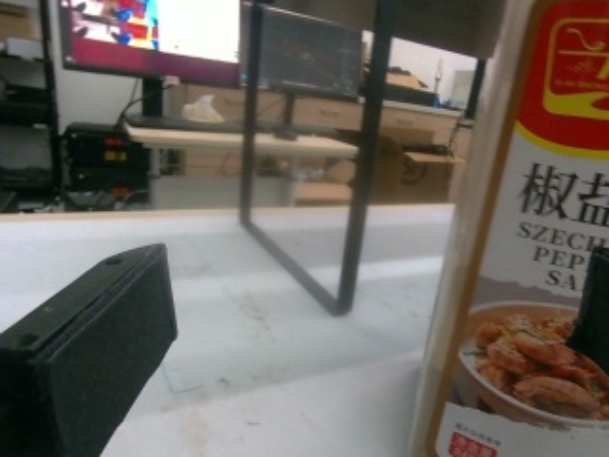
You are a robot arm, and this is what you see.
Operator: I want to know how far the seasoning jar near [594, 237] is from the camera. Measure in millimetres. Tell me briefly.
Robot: Maybe 105 mm.
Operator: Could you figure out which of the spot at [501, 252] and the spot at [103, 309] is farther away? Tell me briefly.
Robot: That's the spot at [501, 252].
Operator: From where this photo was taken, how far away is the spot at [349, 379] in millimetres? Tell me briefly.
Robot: Roughly 207 mm from the viewpoint.
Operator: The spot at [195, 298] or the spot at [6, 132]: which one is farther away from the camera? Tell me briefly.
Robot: Farther: the spot at [6, 132]
